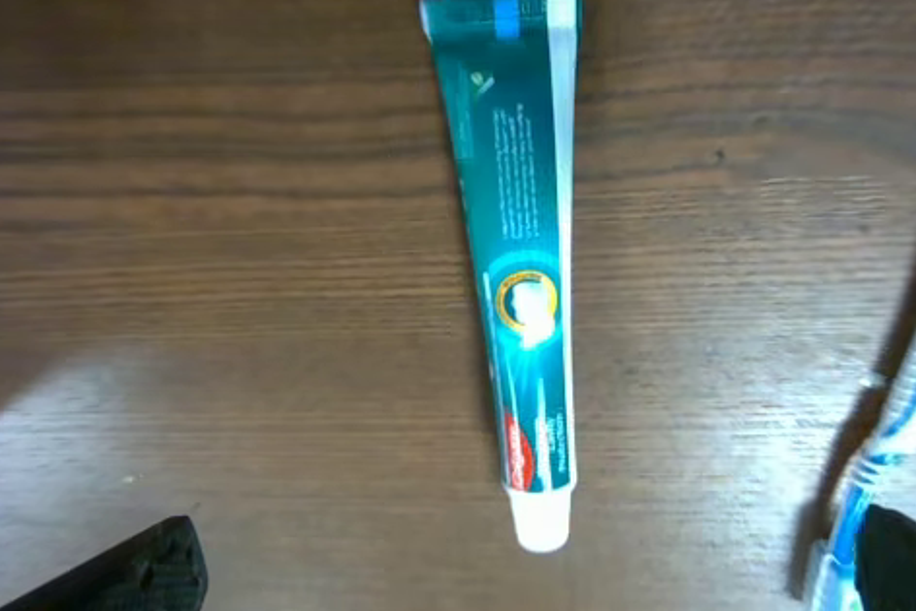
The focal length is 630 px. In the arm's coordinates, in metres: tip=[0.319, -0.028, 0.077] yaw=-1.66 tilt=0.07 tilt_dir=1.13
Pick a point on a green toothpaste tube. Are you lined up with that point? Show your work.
Green toothpaste tube: at (501, 33)
Spot straight below the gripper: (526, 354)
Error right in the image: about -0.007 m
Error up in the image: about 0.073 m
Image right, in the arm's axes = (cos(yaw), sin(yaw)) = (cos(-1.66), sin(-1.66)) = (-0.089, -0.996)
Image up, in the arm's axes = (-sin(yaw), cos(yaw)) = (0.996, -0.089)
Move = error right * image right + error up * image up = -0.007 * (-0.089, -0.996) + 0.073 * (0.996, -0.089) = (0.073, 0.000) m
New position = tip + move = (0.319, -0.028) + (0.073, 0.000) = (0.392, -0.028) m
Distance to move = sqrt(0.073^2 + 0.000^2) = 0.073 m
Lined up (within 0.02 m)? 0.073 >= 0.02, so no
